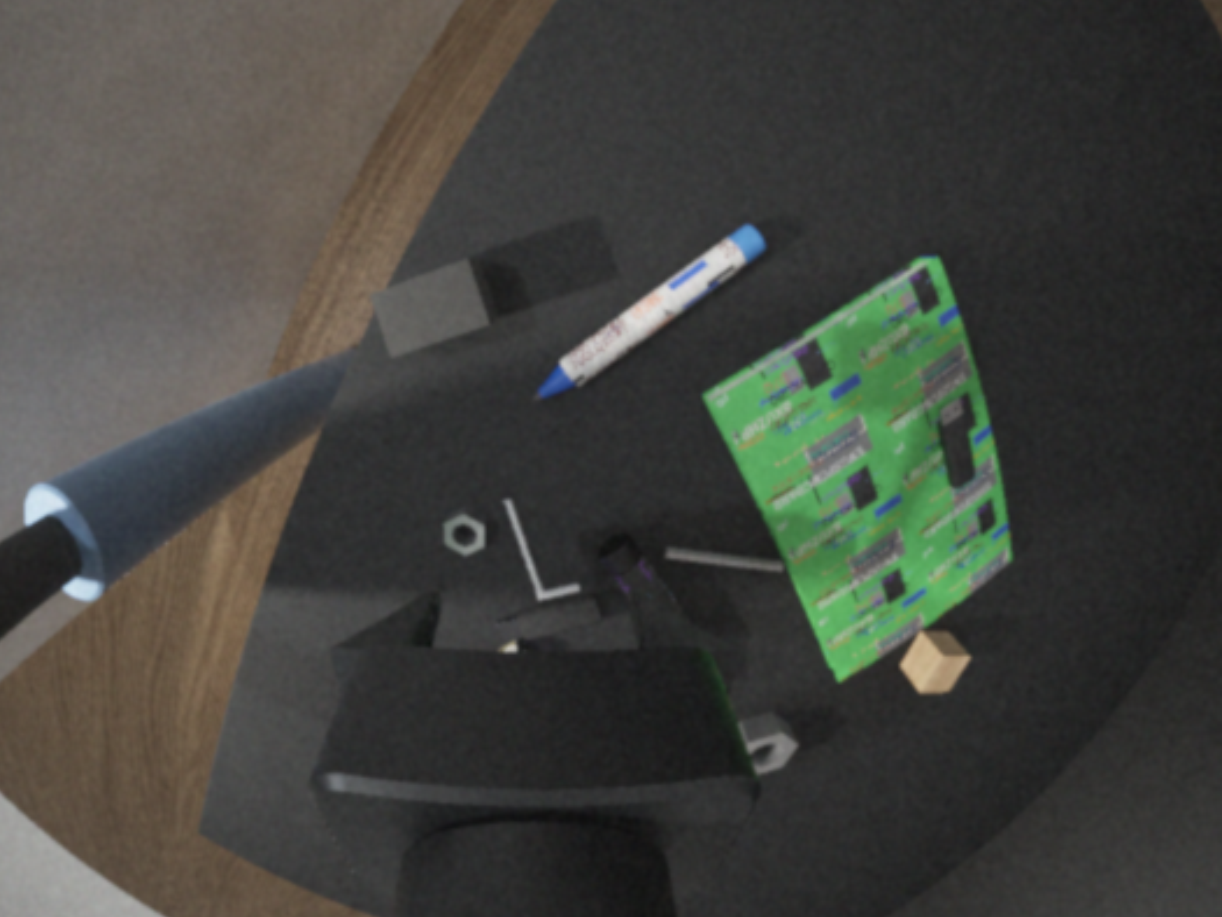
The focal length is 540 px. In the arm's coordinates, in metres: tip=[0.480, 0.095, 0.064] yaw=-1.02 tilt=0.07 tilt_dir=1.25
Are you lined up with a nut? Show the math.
Nut: at (459, 538)
Going straight down, the gripper lands at: (544, 499)
Error right in the image: about -0.040 m
Error up in the image: about -0.021 m
Image right, in the arm's axes = (cos(yaw), sin(yaw)) = (cos(-1.02), sin(-1.02)) = (0.523, -0.852)
Image up, in the arm's axes = (-sin(yaw), cos(yaw)) = (0.852, 0.523)
Move = error right * image right + error up * image up = -0.040 * (0.523, -0.852) + (-0.021) * (0.852, 0.523) = (-0.039, 0.023) m
Target = tip + move = (0.480, 0.095) + (-0.039, 0.023) = (0.441, 0.118) m
Distance to move = sqrt((-0.039)^2 + 0.023^2) = 0.045 m
Lined up (within 0.02 m)? 0.045 >= 0.02, so no
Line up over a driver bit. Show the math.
Driver bit: at (722, 559)
Going straight down, the gripper lands at: (544, 499)
Error right in the image: about 0.092 m
Error up in the image: about -0.030 m
Image right, in the arm's axes = (cos(yaw), sin(yaw)) = (cos(-1.02), sin(-1.02)) = (0.523, -0.852)
Image up, in the arm's axes = (-sin(yaw), cos(yaw)) = (0.852, 0.523)
Move = error right * image right + error up * image up = 0.092 * (0.523, -0.852) + (-0.030) * (0.852, 0.523) = (0.023, -0.094) m
Target = tip + move = (0.480, 0.095) + (0.023, -0.094) = (0.503, 0.001) m
Distance to move = sqrt(0.023^2 + (-0.094)^2) = 0.097 m
Lined up before moving (within 0.02 m)? 0.097 >= 0.02, so no
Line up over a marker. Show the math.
Marker: at (655, 310)
Going straight down, the gripper lands at: (544, 499)
Error right in the image: about 0.045 m
Error up in the image: about 0.091 m
Image right, in the arm's axes = (cos(yaw), sin(yaw)) = (cos(-1.02), sin(-1.02)) = (0.523, -0.852)
Image up, in the arm's axes = (-sin(yaw), cos(yaw)) = (0.852, 0.523)
Move = error right * image right + error up * image up = 0.045 * (0.523, -0.852) + 0.091 * (0.852, 0.523) = (0.101, 0.009) m
Target = tip + move = (0.480, 0.095) + (0.101, 0.009) = (0.581, 0.104) m
Distance to move = sqrt(0.101^2 + 0.009^2) = 0.101 m
Lined up before moving (within 0.02 m)? 0.101 >= 0.02, so no
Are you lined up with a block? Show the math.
Block: at (434, 306)
Going straight down, the gripper lands at: (544, 499)
Error right in the image: about -0.043 m
Error up in the image: about 0.092 m
Image right, in the arm's axes = (cos(yaw), sin(yaw)) = (cos(-1.02), sin(-1.02)) = (0.523, -0.852)
Image up, in the arm's axes = (-sin(yaw), cos(yaw)) = (0.852, 0.523)
Move = error right * image right + error up * image up = -0.043 * (0.523, -0.852) + 0.092 * (0.852, 0.523) = (0.056, 0.085) m
Target = tip + move = (0.480, 0.095) + (0.056, 0.085) = (0.536, 0.180) m
Distance to move = sqrt(0.056^2 + 0.085^2) = 0.102 m
Lined up (within 0.02 m)? 0.102 >= 0.02, so no
